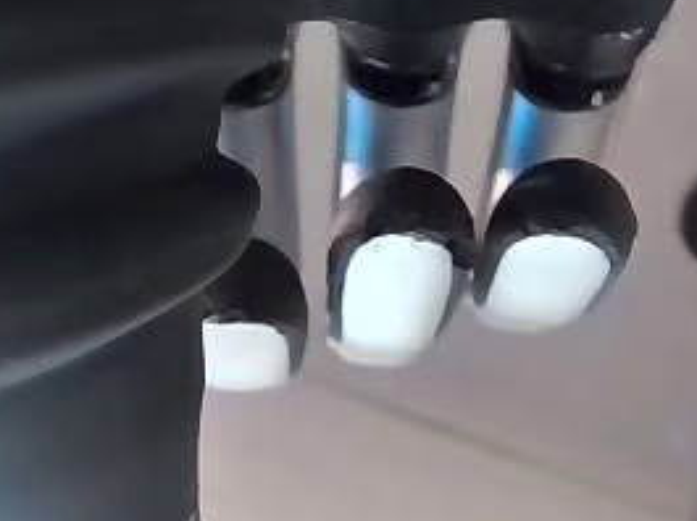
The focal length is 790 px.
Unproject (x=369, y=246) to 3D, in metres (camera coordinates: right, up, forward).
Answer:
(0.003, 0.002, 0.115)

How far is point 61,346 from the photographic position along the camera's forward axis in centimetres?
6.0

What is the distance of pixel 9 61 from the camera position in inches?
2.07

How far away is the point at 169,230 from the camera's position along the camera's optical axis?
0.219ft

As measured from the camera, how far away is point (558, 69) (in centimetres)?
12.0

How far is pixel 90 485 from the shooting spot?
84 millimetres

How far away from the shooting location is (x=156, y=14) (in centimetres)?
5.9

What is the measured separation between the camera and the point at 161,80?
6.3 cm

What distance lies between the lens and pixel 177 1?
0.061 meters

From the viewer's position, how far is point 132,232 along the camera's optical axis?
2.49 inches

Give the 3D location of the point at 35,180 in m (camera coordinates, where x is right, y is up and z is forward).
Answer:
(-0.023, 0.006, 0.057)
